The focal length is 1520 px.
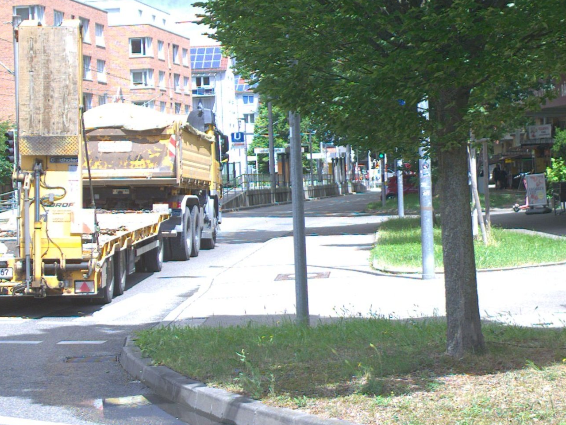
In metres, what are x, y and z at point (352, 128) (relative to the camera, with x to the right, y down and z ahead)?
(0.50, -0.60, 10.87)

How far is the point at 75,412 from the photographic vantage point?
10.9 m

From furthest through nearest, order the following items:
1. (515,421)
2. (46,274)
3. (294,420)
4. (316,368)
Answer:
(46,274), (316,368), (294,420), (515,421)

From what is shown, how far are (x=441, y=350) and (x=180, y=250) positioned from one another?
58.5 feet

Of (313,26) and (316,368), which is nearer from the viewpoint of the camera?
(313,26)

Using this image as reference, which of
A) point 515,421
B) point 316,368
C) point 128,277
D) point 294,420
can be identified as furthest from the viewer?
point 128,277

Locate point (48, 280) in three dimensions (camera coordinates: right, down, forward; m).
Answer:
(-2.73, 0.78, 17.62)

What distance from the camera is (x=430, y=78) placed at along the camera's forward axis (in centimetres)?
1039

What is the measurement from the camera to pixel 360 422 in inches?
361

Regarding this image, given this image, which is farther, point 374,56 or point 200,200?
point 200,200

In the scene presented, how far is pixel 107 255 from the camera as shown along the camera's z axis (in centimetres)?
1809

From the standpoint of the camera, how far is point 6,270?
58.3 ft

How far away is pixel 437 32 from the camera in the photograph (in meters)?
9.62

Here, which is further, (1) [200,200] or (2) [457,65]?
(1) [200,200]

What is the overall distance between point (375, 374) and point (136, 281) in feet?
36.5

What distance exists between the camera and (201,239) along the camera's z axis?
30.3 metres

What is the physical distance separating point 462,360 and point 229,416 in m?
1.80

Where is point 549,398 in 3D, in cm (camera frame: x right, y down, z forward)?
(165, 114, 938)

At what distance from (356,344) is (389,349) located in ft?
2.76

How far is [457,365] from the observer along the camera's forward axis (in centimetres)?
1073

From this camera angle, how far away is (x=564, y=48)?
1081cm

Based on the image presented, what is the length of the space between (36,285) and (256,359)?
20.1ft

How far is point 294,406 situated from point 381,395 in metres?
0.57
